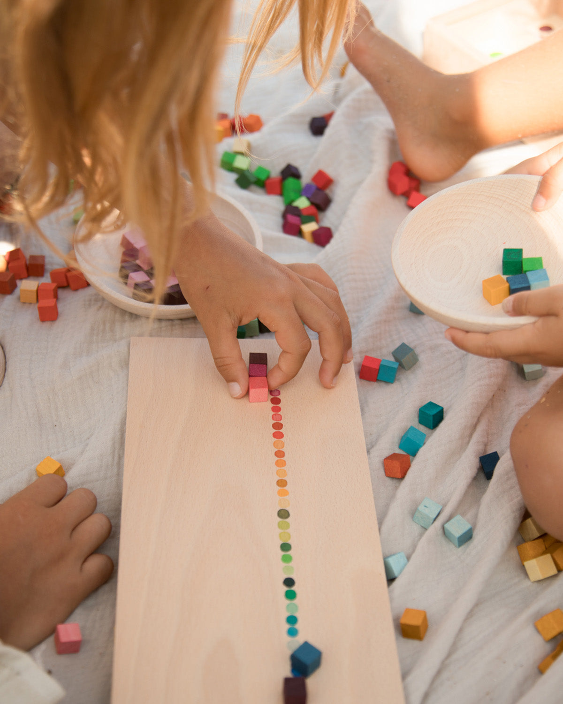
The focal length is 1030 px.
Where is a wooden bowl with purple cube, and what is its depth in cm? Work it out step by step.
Location: (134, 286)
Edges: (89, 282), (257, 227)
Apparent size = sqrt((257 - 89)**2 + (282 - 227)**2) = 177 px
Actual size ~ 12.0 cm
Distance from the camera = focal length * actual size / apparent size = 1030 * 12.0 / 177 = 69.8 cm
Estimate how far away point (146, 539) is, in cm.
56.7
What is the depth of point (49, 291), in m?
0.72
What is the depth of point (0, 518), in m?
0.58
